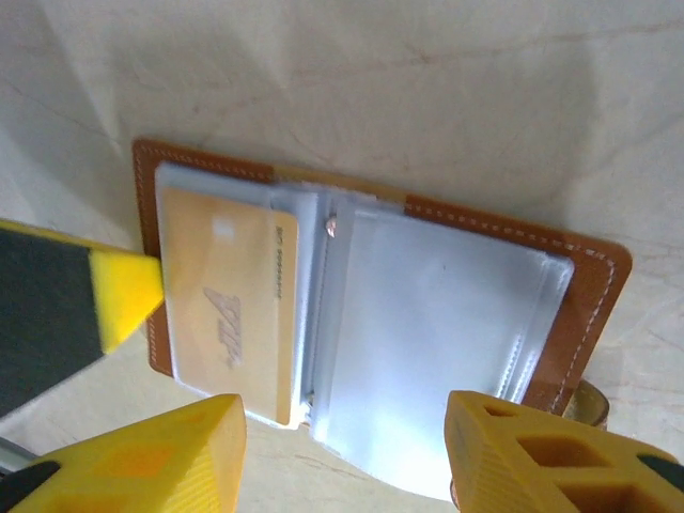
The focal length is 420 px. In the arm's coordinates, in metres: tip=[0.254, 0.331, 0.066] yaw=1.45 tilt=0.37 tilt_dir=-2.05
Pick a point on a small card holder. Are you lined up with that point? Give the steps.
Small card holder: at (429, 321)
Going straight down, the gripper lands at: (391, 326)
Offset right in the picture ≈ 0.012 m
Offset up in the picture ≈ 0.003 m
Picture right, in the arm's axes = (cos(yaw), sin(yaw)) = (cos(1.45), sin(1.45)) = (0.121, 0.993)
Picture up, in the arm's axes = (-sin(yaw), cos(yaw)) = (-0.993, 0.121)
Move = offset right × picture right + offset up × picture up = 0.012 × (0.121, 0.993) + 0.003 × (-0.993, 0.121) = (-0.002, 0.012) m
New position = tip + move = (0.254, 0.331) + (-0.002, 0.012) = (0.252, 0.343) m
Length of the move = √((-0.002)² + 0.012²) = 0.012 m
Lined up (within 0.02 m)? 0.012 < 0.02, so yes
